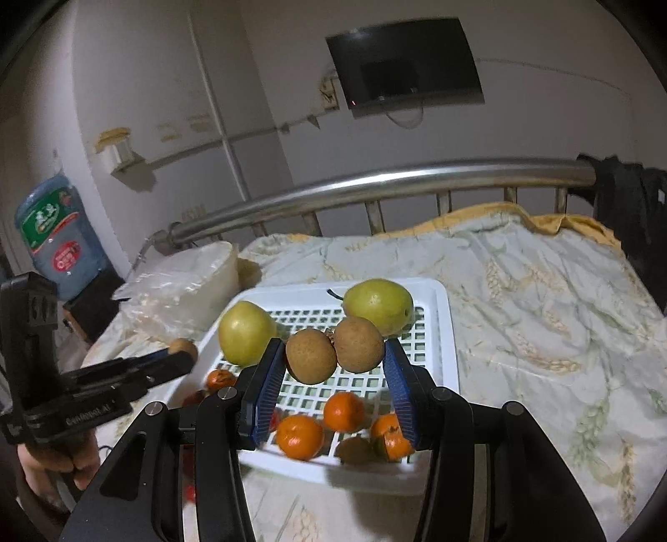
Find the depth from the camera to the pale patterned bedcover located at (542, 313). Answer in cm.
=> The pale patterned bedcover located at (542, 313) sits about 23.3 centimetres away.
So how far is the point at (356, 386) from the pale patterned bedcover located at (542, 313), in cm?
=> Estimated: 24.2 centimetres.
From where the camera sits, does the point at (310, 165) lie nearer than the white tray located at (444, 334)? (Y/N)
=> N
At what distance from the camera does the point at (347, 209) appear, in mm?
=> Estimated at 1505 millimetres.
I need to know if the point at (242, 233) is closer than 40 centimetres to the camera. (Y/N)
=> N
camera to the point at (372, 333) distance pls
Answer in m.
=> The depth is 0.109 metres.
